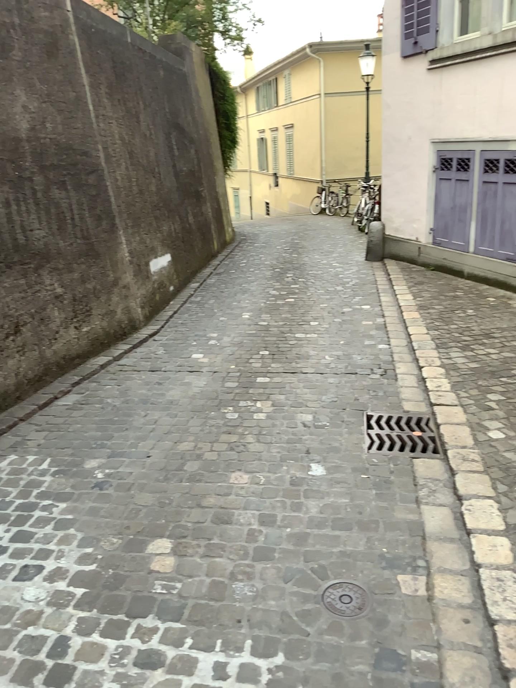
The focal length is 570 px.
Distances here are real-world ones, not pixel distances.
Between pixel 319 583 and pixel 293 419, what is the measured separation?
1.37 m

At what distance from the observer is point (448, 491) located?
2.55 metres

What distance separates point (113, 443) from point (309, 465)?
1.09 meters

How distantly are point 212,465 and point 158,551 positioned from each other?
2.25ft

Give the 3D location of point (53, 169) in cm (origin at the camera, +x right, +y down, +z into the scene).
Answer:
(-149, -125, 414)

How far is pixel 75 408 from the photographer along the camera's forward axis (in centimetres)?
361

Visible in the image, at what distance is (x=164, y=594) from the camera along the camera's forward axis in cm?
200

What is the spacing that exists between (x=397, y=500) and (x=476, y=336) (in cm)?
255

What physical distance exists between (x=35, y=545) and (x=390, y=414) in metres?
2.01

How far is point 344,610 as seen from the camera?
1911 millimetres

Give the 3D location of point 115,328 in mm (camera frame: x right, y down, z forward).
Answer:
(-1220, -120, 4859)

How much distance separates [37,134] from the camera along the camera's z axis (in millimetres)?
3990

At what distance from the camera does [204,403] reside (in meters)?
3.62

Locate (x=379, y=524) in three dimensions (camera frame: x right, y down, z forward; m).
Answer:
(0.49, 0.75, 2.36)

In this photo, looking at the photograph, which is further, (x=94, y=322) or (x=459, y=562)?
(x=94, y=322)

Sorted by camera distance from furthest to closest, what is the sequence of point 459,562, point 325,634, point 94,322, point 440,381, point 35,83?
point 94,322 > point 35,83 > point 440,381 > point 459,562 > point 325,634

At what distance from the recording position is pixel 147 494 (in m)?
2.62

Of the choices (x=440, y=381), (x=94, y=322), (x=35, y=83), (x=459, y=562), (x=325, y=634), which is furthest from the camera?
(x=94, y=322)

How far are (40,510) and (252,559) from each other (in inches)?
39.5

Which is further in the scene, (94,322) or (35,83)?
(94,322)

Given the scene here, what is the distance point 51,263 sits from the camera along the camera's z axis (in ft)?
13.3

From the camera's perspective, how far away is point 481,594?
193 cm

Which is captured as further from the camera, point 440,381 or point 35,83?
point 35,83
